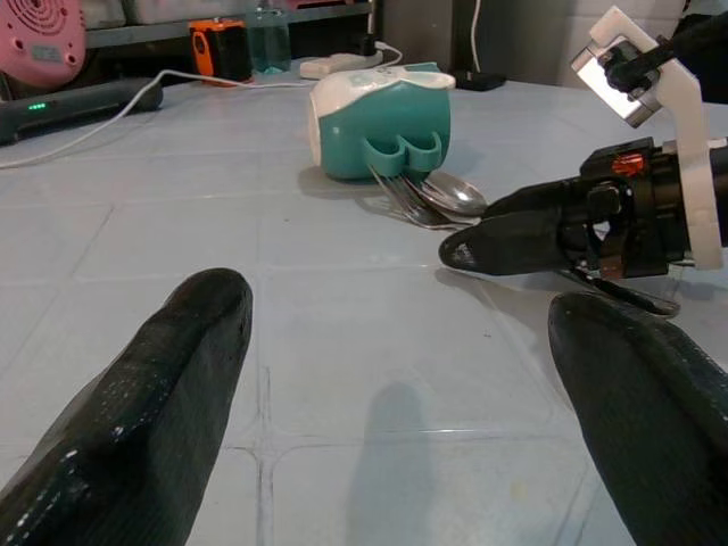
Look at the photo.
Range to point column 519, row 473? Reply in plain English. About 5.8 inches.
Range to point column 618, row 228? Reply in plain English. About 7.7 inches.
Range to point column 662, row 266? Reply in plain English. About 7.5 inches.
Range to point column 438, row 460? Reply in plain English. About 6.0 inches.
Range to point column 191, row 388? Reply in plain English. About 2.7 inches.
